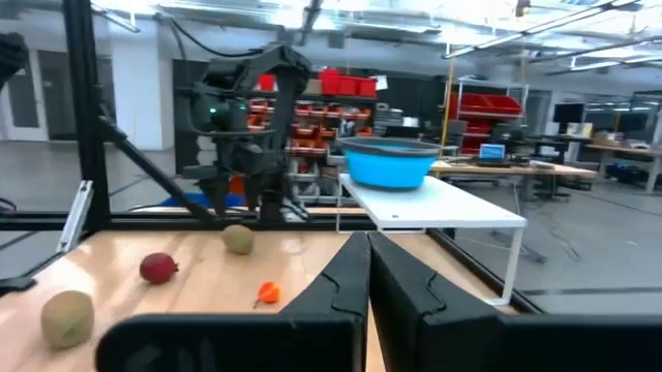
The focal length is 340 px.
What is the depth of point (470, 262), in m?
0.617
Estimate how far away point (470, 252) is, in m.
0.645
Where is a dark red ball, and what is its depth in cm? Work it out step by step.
Position in the image: (159, 268)
Edge pixels: (146, 256), (169, 279)
Span in the image = sqrt((169 - 146)**2 + (279 - 256)**2) = 33 px
Real span ~ 4.8 cm
Distance = focal length * real span / span in the image = 340 * 4.8 / 33 = 49.5 cm
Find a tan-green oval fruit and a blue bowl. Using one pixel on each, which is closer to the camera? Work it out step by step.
Tan-green oval fruit: pixel (67, 310), depth ~ 36.7 cm
Blue bowl: pixel (389, 161), depth ~ 55.6 cm
Depths: 36.7 < 55.6
Closer: tan-green oval fruit
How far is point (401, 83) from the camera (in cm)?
446.3
